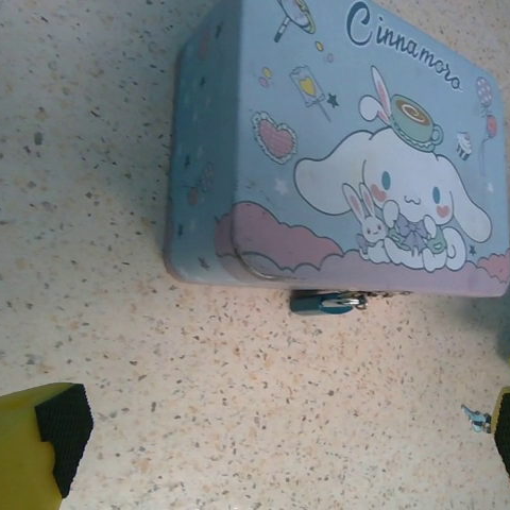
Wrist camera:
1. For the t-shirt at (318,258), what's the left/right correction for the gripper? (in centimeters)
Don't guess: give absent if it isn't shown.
absent
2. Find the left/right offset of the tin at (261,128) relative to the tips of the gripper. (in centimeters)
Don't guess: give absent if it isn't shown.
left by 1.0cm
